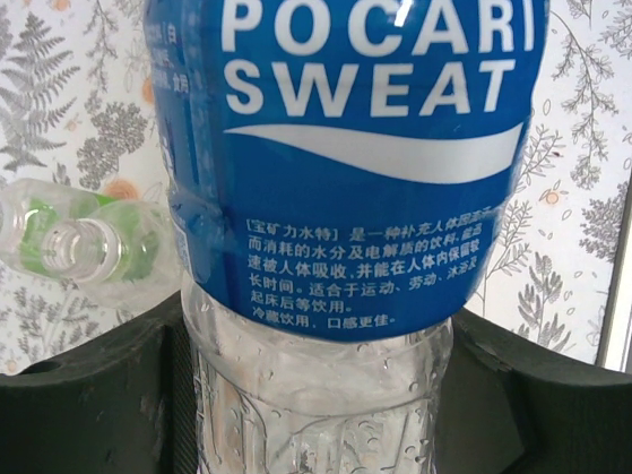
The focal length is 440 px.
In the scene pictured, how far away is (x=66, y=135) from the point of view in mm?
399

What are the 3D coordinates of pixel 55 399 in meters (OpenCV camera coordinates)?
(-0.033, 0.021, 0.056)

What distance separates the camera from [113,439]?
0.234 feet

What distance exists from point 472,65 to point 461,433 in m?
0.076

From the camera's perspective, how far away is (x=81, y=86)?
0.400 metres

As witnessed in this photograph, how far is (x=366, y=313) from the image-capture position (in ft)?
0.210

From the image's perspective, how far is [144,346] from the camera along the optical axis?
3.40 inches

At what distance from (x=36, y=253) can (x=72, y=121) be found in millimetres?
199

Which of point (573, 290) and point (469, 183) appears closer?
point (469, 183)

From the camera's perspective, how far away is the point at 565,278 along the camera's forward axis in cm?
29.6

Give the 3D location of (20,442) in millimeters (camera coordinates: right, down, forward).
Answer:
(-36, 25, 54)

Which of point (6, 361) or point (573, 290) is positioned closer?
point (573, 290)

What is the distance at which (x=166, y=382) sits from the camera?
3.79 inches

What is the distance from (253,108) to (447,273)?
37 mm

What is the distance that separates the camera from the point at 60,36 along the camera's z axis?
411mm

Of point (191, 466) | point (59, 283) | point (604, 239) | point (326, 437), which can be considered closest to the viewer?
point (326, 437)

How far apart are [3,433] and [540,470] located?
0.071 m

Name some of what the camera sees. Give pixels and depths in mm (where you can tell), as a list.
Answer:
- blue-label bottle [348, 149]: 53 mm
- mat [66, 350]
